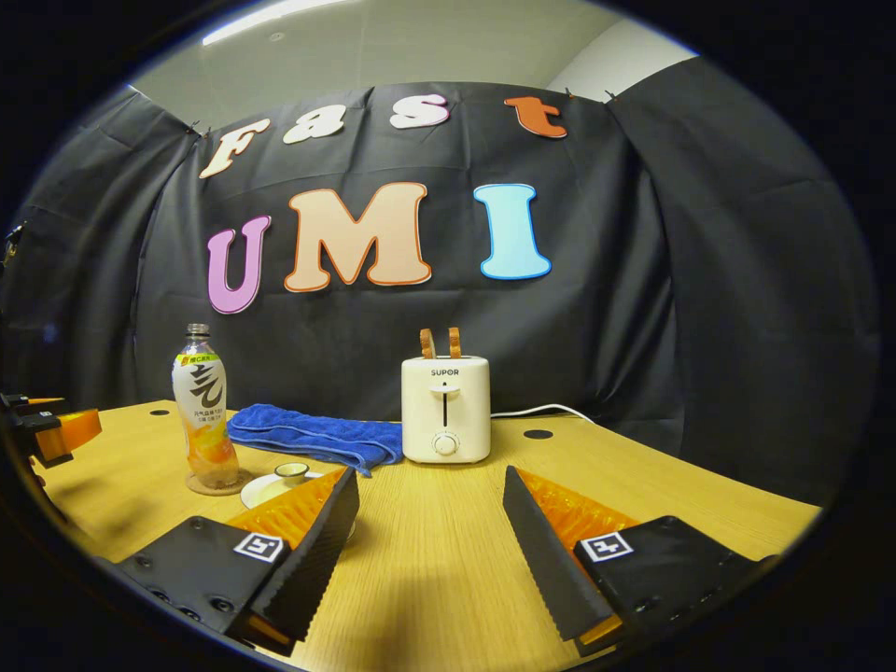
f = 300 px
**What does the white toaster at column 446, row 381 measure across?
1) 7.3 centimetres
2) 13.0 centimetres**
2) 13.0 centimetres

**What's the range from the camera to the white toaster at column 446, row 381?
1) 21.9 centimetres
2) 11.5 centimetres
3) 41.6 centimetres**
3) 41.6 centimetres

